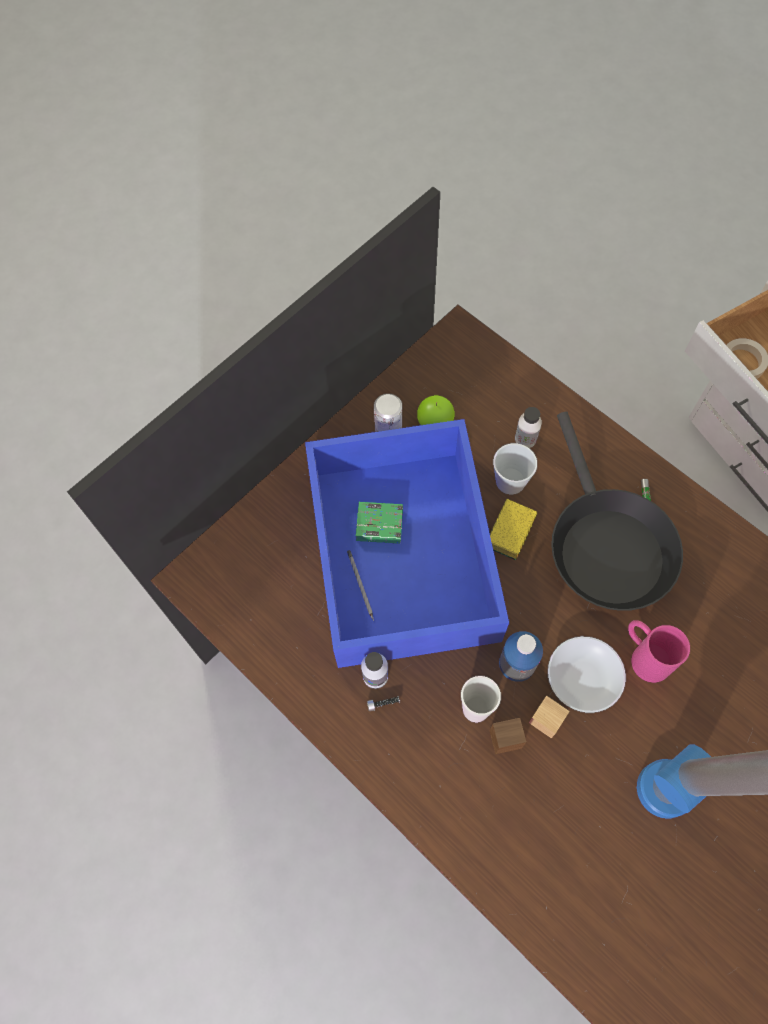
Query: Is the pen at (360, 584) at less than 2 m from the camera? Write 1 for yes and 0 for no.
Result: 1
Query: Could you estimate how far the pan at (614, 542) is from the camera? Tell me briefly.
Result: Approximately 1.70 m.
Query: From this vantage point, how far off is the bottle at (528, 427)? Answer in a sentence.
Result: It's about 1.73 m away.
Query: Let me know the depth of pixel (568, 654). Answer in a sentence.
Result: The depth is 1.61 m.
Query: How far into the scene is the sponge at (512, 529), counting from the camera? Tell me briefly.
Result: 1.69 m from the camera.
Query: Who is nearer to the camera, pixel (363, 661) or pixel (16, 881)? Answer in a sentence.
Result: The closer one is pixel (363, 661).
Query: Is pixel (177, 8) more remote from the camera than pixel (620, 878)? Write 1 for yes and 0 for no.
Result: 1
Query: Can you tell how far pixel (568, 73) is from the camera? Tell me briefly.
Result: About 3.33 m.
